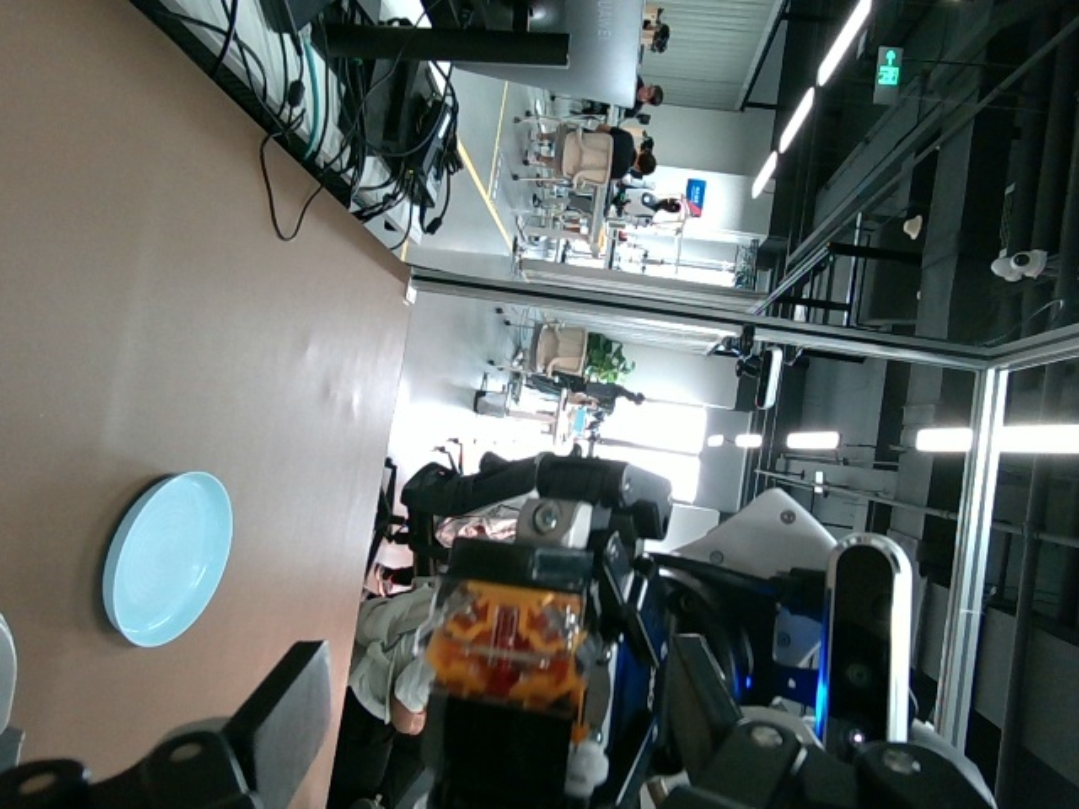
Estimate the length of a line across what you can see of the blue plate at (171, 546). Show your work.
True span ~ 18.2 cm
Edge pixels: (127, 638), (208, 475)
Apparent span = sqrt((208 - 127)**2 + (638 - 475)**2) = 182 px
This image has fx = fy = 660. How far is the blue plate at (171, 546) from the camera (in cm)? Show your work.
Distance = focal length * true span / apparent span = 660 * 18.2 / 182 = 66.0 cm
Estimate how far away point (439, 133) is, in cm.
112.3
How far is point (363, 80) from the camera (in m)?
0.951
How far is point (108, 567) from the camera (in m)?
0.618
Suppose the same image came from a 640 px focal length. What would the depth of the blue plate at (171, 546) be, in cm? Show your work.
Distance = focal length * true span / apparent span = 640 * 18.2 / 182 = 64.0 cm
